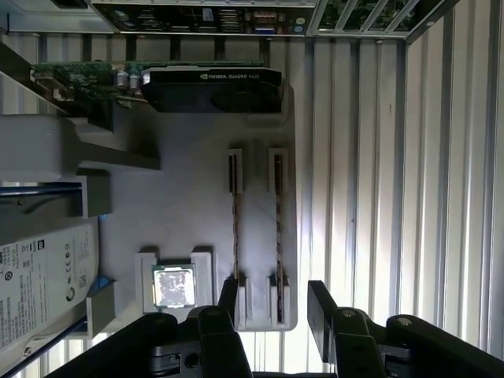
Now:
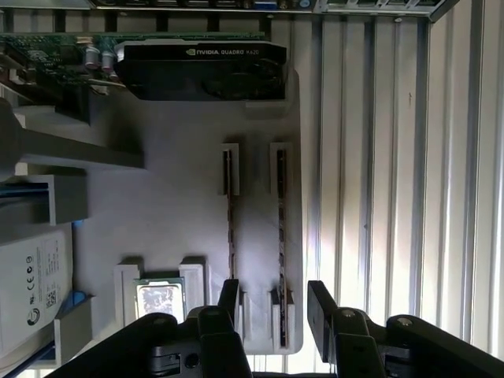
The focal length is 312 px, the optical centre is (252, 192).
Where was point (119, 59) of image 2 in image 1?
[145, 81]
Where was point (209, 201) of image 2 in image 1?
[216, 198]
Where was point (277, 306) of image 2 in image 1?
[275, 288]
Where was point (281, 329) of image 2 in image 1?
[278, 307]
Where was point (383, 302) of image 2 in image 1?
[367, 288]
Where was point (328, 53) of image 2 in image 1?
[319, 69]
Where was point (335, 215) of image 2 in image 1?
[325, 207]
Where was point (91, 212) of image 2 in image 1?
[114, 207]
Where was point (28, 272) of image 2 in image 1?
[66, 256]
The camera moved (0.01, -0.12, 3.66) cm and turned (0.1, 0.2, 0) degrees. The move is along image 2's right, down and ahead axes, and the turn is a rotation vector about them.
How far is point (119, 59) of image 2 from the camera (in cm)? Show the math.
Same point in image 1: (145, 81)
Lens distortion: small
With the camera's turn undone = (145, 81) rotated by (-0.1, -0.2, 0) degrees = (144, 81)
Disparity in x = 144 - 119 = 25 px
Pixels from centre = 144 - 252 = -108 px
Depth = (focal length × move right - pixels from centre × move ahead) / disparity = (312 × 0.01 - (-108) × 3.66) / 25 = (3.12 - (-395.28)) / 25 = 398.4 / 25 = 15.9 cm
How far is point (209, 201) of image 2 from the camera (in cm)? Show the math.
Same point in image 1: (216, 198)
Lens distortion: small
With the camera's turn undone = (216, 198) rotated by (-0.1, -0.2, 0) degrees = (215, 199)
Disparity in x = 215 - 209 = 6 px, too small to triangulate
Depth ≈ 23.0 cm
